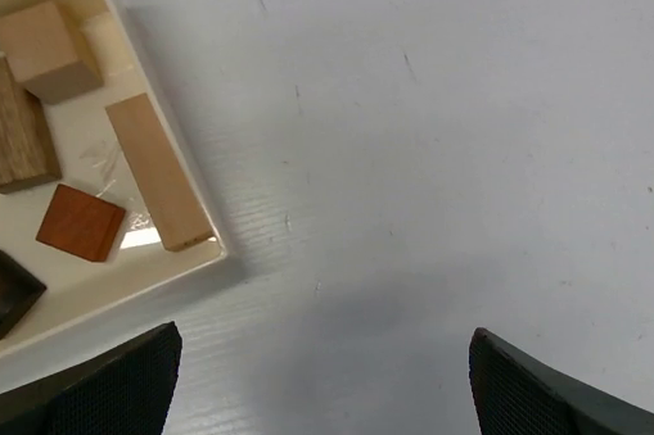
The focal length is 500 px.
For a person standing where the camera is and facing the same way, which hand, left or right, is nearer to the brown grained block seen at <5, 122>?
Left.
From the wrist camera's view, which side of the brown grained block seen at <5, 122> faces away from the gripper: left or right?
Left.
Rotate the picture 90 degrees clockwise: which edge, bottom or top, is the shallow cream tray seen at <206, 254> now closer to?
Top.
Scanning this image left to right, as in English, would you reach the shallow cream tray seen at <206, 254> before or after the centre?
Before.
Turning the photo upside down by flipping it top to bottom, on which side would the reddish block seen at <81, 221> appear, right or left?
Left.
